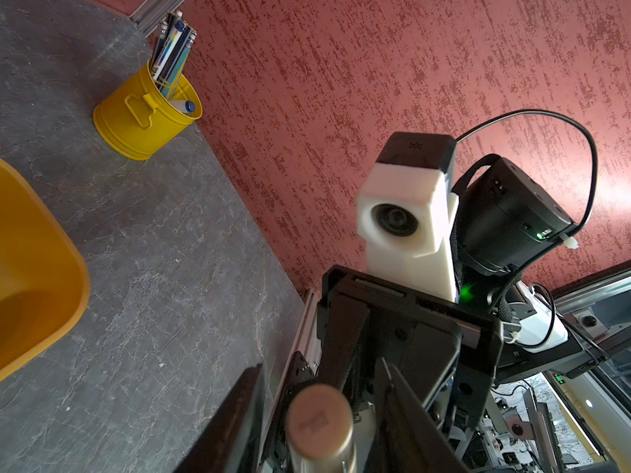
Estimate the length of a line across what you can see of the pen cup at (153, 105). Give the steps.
Actual size ~ 14.7 cm
Edges: (107, 142), (187, 79)
Size in the image = sqrt((187 - 107)**2 + (142 - 79)**2) = 102 px
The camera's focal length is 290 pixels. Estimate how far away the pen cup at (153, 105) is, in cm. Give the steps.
Depth = focal length * actual size / size in the image = 290 * 14.7 / 102 = 41.8 cm
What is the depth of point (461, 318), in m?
0.152
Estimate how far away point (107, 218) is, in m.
0.360
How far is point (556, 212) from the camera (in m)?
0.181
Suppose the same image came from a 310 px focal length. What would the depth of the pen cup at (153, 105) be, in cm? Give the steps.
Depth = focal length * actual size / size in the image = 310 * 14.7 / 102 = 44.7 cm
